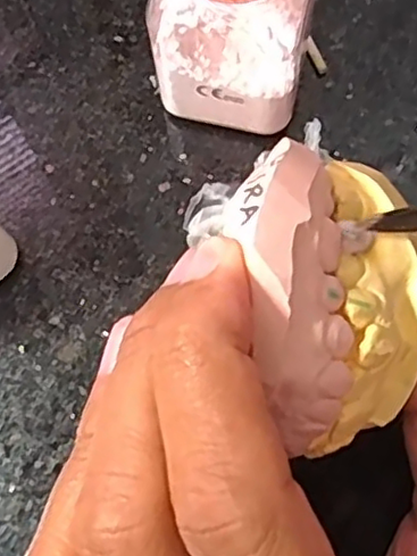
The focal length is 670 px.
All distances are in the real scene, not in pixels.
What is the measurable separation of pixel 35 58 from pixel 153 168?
0.191ft

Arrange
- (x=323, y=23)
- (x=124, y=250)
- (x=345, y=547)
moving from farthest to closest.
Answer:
(x=323, y=23) > (x=124, y=250) > (x=345, y=547)

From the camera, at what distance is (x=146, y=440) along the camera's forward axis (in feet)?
0.357

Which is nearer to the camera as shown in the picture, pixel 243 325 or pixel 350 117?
pixel 243 325

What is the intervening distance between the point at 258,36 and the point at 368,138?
0.047m

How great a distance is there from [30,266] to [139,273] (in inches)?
1.23

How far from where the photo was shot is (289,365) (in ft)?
0.385

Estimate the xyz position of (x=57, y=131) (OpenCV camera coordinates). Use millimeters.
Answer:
(-47, -46, 209)

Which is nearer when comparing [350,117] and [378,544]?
[378,544]

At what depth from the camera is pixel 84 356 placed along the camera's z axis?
18.9 centimetres

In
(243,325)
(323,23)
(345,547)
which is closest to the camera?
(243,325)

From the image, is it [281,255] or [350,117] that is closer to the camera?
[281,255]

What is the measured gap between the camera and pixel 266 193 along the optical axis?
4.61 inches

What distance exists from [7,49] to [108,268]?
0.086m

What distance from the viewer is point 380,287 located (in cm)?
12.7

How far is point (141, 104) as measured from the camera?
0.210 m

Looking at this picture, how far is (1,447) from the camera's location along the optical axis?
0.598 ft

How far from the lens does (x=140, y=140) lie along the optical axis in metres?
0.207

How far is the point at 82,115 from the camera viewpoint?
0.210 m

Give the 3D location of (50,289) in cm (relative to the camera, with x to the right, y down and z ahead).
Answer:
(-4.4, 0.3, 19.4)

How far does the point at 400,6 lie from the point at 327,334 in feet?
0.489

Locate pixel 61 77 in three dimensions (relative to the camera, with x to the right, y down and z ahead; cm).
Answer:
(-4.8, -6.5, 21.4)

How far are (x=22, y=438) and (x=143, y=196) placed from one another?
0.073 meters
